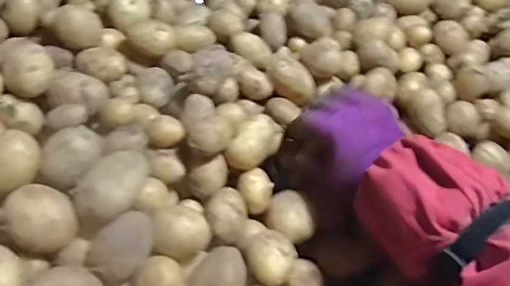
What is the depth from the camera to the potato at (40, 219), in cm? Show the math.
Opposite edges: (4, 219), (77, 219)
Real size across the line of sight ≈ 6.1 cm
Size in pixels = 77 − 4 = 73 px
Focal length ≈ 480 px
Depth = focal length × real size / size in pixels = 480 × 6.1 / 73 = 40.1 cm
